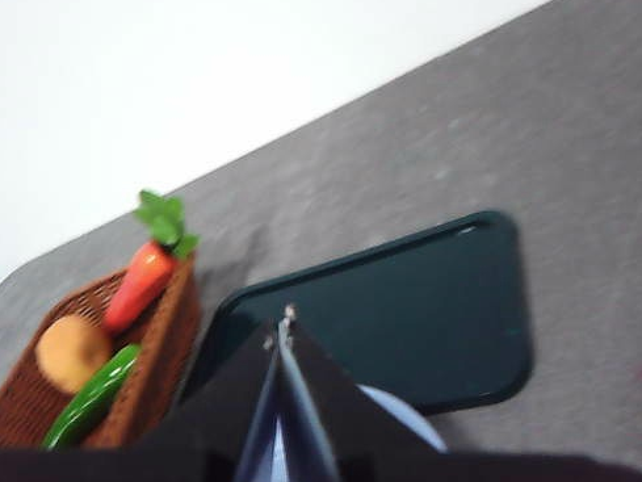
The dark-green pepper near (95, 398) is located 0.408 m from the end effector's fingertips.
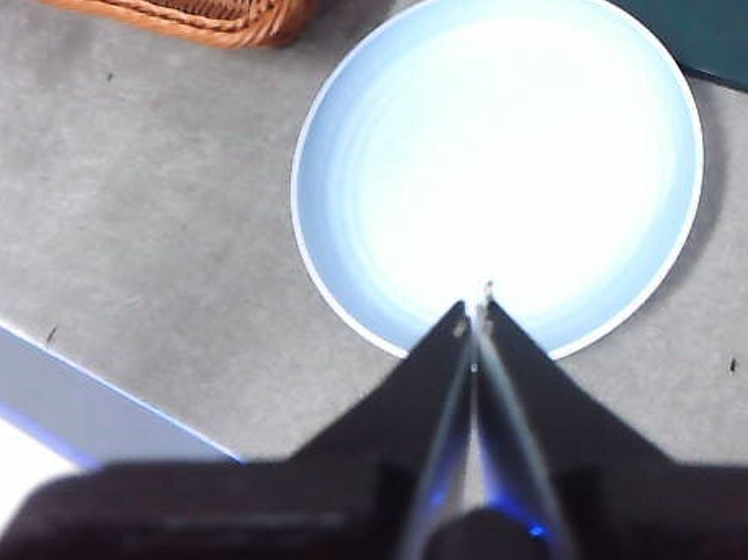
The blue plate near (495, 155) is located 0.257 m from the end effector's fingertips.
